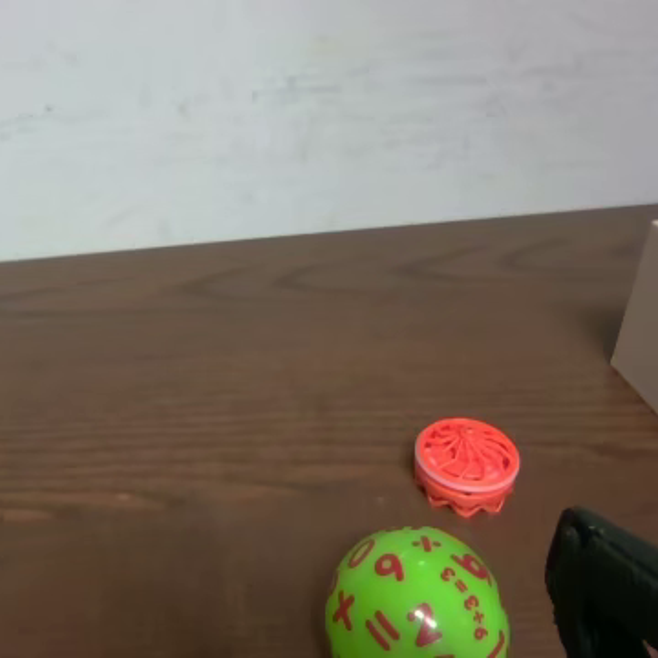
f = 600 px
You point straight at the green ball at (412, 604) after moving 52 mm to the right and 96 mm down.
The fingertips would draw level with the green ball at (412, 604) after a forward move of 66 mm.
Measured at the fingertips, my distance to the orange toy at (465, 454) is 237 mm.
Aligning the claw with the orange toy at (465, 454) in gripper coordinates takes 107 mm to the right and 119 mm down.
